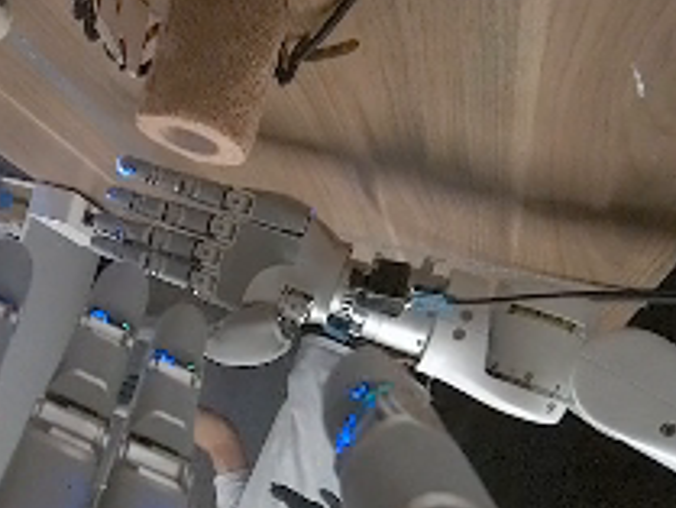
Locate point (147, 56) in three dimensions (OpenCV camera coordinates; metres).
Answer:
(-0.114, -0.106, 0.425)

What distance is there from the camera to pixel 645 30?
359mm

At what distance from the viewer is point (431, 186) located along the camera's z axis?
59.0 centimetres

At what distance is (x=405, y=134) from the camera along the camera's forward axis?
512 millimetres

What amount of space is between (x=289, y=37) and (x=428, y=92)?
88 mm

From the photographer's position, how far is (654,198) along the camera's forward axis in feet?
1.692

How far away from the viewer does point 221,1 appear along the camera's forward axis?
0.358 m

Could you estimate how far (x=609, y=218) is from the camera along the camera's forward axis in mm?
563

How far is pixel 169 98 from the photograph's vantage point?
0.356 meters

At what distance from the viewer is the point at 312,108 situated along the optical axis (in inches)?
19.99

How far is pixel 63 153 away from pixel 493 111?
51.0 cm

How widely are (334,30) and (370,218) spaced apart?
0.316 meters

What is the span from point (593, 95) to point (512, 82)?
3.8cm

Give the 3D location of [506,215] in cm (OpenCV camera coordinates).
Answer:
(11.8, -2.3, 60.8)

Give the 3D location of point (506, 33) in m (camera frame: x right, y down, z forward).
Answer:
(0.070, -0.090, 0.381)

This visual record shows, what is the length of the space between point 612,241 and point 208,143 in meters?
0.348

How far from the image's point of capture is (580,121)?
0.443 meters

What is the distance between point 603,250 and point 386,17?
31.3 centimetres
